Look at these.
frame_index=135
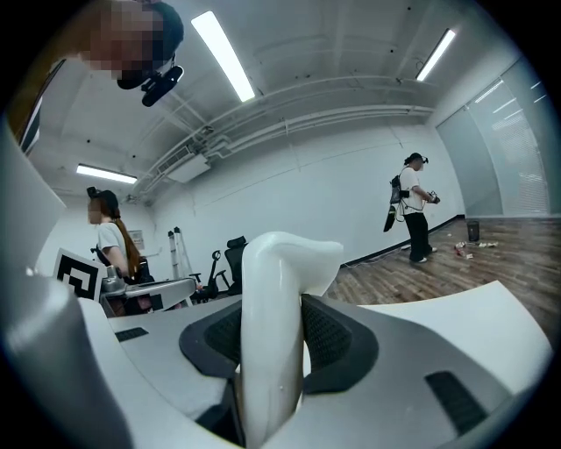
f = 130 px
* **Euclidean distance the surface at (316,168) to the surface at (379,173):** 4.4 ft.
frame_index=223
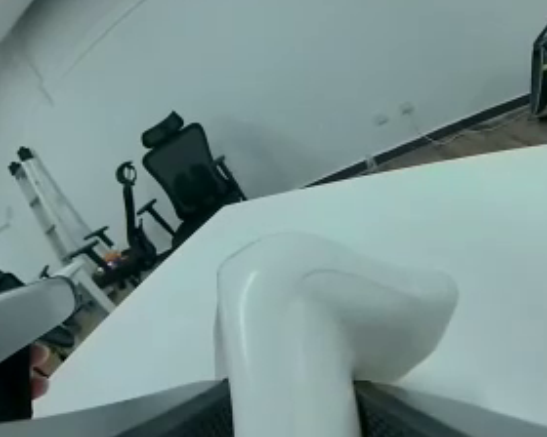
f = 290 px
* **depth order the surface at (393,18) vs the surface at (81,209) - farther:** The surface at (81,209).
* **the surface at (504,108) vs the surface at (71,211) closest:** The surface at (504,108).
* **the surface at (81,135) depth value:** 8.5 ft.
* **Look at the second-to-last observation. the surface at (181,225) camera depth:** 9.4 ft.
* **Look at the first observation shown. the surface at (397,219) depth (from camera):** 7.1 ft.
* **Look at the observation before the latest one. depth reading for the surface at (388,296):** 3.9 ft.
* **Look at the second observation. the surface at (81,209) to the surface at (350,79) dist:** 9.7 ft.
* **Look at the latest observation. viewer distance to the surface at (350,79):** 6.9 ft.
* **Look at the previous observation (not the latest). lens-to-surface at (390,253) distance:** 6.9 ft.
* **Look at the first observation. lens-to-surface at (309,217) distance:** 8.0 ft.
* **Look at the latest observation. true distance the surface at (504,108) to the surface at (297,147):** 5.9 ft.
